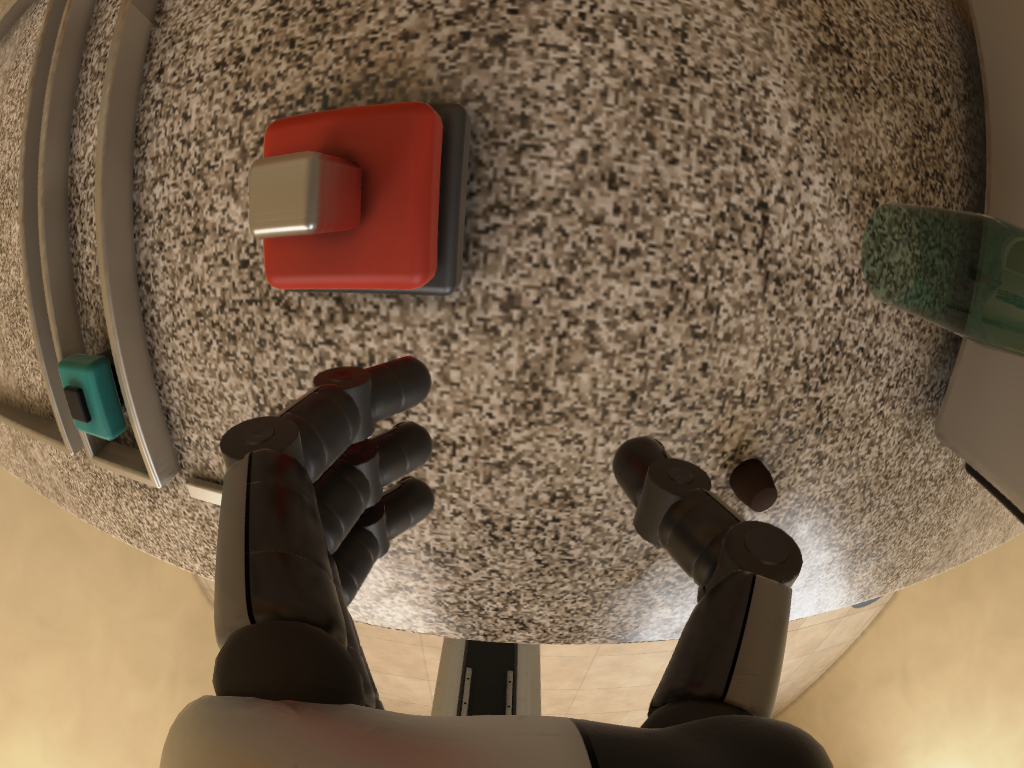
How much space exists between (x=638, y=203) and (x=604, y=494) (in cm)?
17.5

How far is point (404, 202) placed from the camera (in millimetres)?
137

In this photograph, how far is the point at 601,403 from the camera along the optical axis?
228mm

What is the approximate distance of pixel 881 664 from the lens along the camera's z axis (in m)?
1.61

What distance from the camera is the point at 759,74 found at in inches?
5.87

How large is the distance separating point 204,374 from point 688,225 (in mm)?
314

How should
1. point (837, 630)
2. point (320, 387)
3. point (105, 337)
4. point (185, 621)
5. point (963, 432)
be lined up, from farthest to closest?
point (837, 630), point (185, 621), point (105, 337), point (963, 432), point (320, 387)

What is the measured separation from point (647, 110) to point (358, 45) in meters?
0.15

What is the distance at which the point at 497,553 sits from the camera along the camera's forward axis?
27.6 cm

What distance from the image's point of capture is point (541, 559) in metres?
0.28

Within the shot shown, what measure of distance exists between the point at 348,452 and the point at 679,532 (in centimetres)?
9.3

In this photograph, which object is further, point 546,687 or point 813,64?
point 546,687

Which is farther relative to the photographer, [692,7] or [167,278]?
[167,278]

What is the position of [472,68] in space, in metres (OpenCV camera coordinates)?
(-0.019, -0.155, 0.159)

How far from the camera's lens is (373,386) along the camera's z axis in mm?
105

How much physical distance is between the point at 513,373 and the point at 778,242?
0.554 ft

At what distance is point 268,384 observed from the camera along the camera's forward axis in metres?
0.23

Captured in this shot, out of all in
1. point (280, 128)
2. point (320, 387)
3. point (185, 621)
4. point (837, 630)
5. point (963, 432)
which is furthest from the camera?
point (837, 630)

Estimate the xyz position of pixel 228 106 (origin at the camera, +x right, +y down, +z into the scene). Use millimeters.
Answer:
(-166, -162, 161)

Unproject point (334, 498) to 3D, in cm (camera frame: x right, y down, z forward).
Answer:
(-4.4, 2.9, 9.3)

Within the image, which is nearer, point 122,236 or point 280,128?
point 280,128

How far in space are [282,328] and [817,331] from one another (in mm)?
325

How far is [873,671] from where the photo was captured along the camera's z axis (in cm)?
165.9
